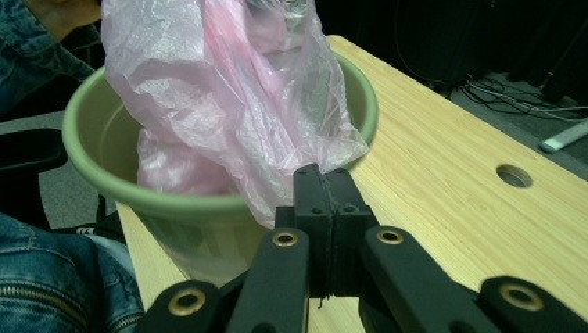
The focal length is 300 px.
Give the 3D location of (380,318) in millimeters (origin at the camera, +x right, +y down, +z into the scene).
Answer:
(20, 34, 68)

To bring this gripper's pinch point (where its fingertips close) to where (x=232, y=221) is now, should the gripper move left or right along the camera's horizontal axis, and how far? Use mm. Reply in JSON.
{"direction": "left", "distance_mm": 40}

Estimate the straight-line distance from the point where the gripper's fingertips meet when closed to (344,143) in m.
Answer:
0.034

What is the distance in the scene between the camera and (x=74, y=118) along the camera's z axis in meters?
0.191

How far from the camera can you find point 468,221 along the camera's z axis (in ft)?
1.272

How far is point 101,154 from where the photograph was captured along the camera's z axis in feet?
0.693

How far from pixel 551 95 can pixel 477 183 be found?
1.945 metres

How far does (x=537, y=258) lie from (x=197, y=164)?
405 millimetres

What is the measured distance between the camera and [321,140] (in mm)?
135

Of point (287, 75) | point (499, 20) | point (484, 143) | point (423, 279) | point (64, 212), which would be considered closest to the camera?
point (423, 279)

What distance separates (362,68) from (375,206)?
384 mm

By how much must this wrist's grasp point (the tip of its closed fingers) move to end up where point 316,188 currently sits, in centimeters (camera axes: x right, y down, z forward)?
(-0.2, 0.0, -1.9)

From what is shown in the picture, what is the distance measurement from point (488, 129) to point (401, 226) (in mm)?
295

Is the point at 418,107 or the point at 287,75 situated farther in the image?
the point at 418,107

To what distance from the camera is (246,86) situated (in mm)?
142

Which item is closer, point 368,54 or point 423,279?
point 423,279

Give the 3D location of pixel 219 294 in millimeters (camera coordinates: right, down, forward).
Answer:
(-14, 25, 58)

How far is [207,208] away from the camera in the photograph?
0.137 m

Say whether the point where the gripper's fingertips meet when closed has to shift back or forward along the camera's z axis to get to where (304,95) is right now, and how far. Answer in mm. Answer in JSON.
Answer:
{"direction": "forward", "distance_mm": 31}

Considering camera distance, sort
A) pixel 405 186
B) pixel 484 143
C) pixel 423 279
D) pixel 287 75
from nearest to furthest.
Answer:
pixel 423 279 → pixel 287 75 → pixel 405 186 → pixel 484 143

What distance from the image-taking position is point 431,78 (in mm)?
1761

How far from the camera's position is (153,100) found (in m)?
0.155

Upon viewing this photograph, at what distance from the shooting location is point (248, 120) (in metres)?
0.136

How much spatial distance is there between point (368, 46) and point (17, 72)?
1.769 m

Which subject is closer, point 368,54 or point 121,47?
point 121,47

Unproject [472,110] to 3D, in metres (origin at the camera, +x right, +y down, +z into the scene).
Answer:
(1.046, -0.327, 1.754)

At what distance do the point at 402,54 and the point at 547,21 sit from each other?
902 millimetres
